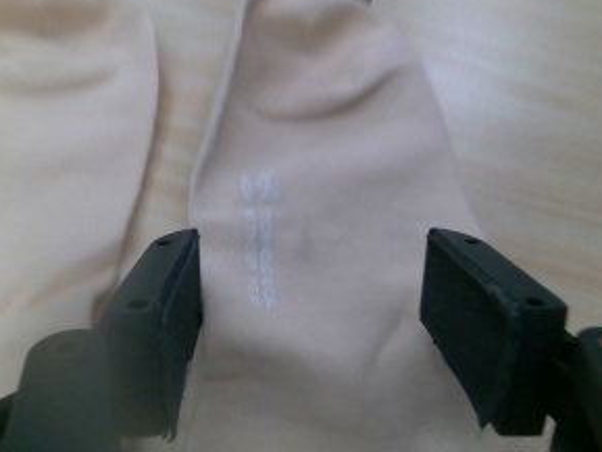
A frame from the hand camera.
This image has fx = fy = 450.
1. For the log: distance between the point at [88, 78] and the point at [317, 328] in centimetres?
12
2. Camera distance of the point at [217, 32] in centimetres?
17
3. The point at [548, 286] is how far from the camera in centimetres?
13
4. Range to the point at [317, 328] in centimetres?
9
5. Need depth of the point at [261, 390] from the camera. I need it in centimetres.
9
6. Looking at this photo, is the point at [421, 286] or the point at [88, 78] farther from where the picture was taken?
point at [88, 78]
